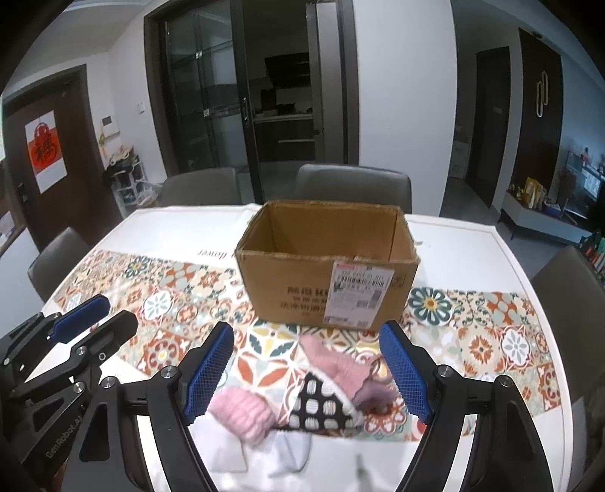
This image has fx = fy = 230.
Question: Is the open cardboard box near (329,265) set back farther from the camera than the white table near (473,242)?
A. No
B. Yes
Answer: A

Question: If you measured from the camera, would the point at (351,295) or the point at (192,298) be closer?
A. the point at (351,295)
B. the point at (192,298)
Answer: A

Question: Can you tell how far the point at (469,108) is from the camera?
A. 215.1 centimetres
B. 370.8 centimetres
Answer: A

